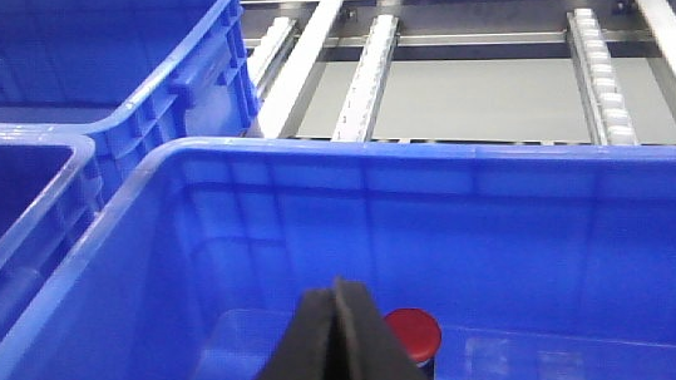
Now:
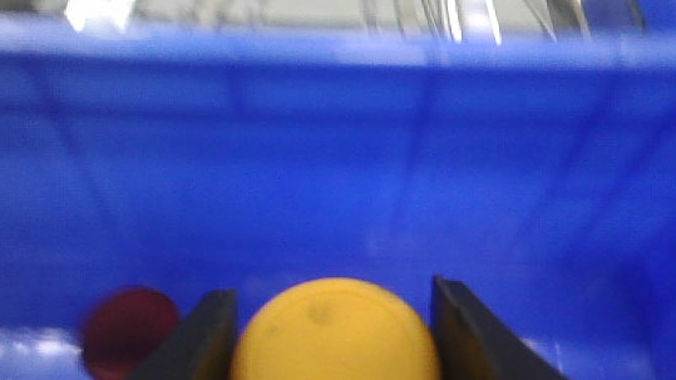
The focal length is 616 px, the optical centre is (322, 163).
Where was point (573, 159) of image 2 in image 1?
out of view
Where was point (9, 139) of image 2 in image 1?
[333, 213]
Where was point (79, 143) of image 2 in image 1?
[373, 216]
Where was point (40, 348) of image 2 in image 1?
hidden
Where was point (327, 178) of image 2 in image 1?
[529, 246]
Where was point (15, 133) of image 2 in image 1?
[338, 208]
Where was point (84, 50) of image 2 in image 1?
[392, 155]
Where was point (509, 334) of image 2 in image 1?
on the gripper
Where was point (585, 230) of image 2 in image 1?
out of view
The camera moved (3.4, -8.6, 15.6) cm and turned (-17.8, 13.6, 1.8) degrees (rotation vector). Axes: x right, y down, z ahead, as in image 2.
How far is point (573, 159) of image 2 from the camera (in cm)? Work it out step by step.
Same point in image 1: out of view, so can't triangulate
Depth ≈ 26.1 cm
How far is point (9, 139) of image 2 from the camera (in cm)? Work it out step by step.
Same point in image 1: (333, 213)
Lens distortion: small
Corrected for the turn = (333, 213) rotated by (17.8, -13.6, -1.8) degrees = (180, 19)
Shift in x = 180 - 9 = 171 px
Pixels from centre = 180 - 322 = -142 px
Depth = (focal length × move right - pixels from centre × move ahead) / shift = (616 × 3.4 - (-142) × 15.6) / 171 = (2094.4 - (-2215.2)) / 171 = 4309.6 / 171 = 25.2 cm
